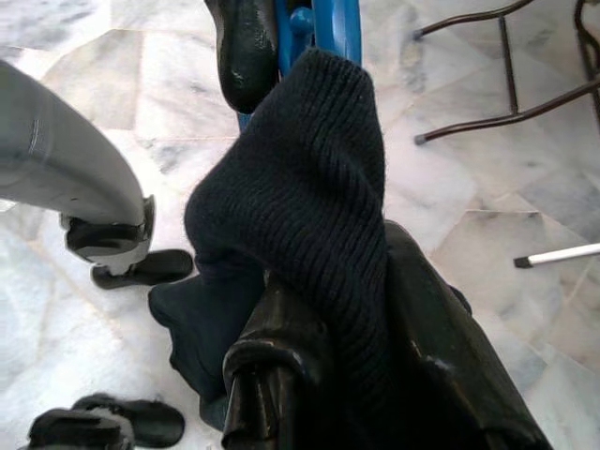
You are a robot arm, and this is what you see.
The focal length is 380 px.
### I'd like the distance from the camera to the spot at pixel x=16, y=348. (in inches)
About 26.8 inches.

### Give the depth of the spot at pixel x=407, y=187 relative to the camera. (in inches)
About 37.0 inches.

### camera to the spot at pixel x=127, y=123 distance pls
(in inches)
About 35.7 inches.

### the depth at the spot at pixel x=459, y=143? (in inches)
About 39.9 inches.

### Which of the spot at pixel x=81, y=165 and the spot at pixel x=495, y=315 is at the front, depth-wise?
The spot at pixel x=81, y=165.

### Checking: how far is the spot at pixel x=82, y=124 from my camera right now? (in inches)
About 11.8 inches.

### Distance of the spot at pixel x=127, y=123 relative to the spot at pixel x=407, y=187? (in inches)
About 27.4 inches.

